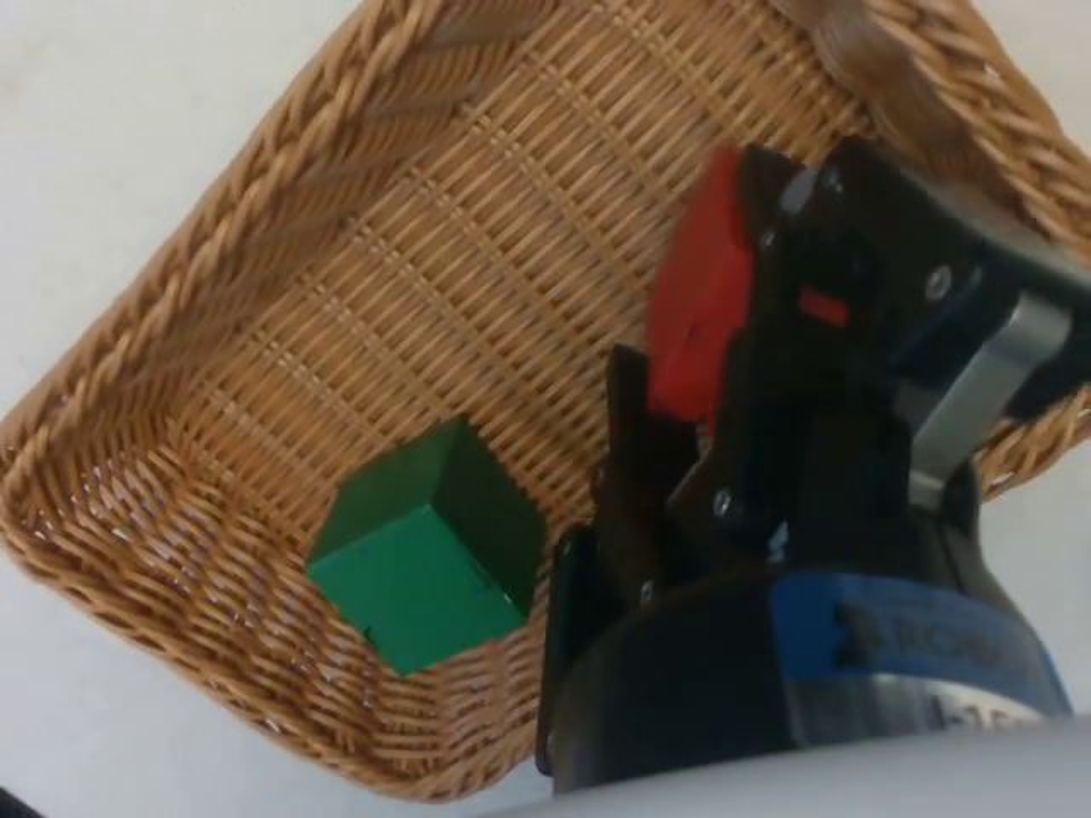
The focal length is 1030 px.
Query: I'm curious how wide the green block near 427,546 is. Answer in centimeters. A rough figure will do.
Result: I'd estimate 7 centimeters.
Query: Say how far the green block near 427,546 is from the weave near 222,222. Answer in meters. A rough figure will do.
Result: I'd say 0.10 meters.
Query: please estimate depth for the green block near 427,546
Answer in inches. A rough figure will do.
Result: The green block near 427,546 sits about 12 inches away.
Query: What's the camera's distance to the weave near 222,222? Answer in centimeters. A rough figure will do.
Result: Estimated at 26 centimeters.
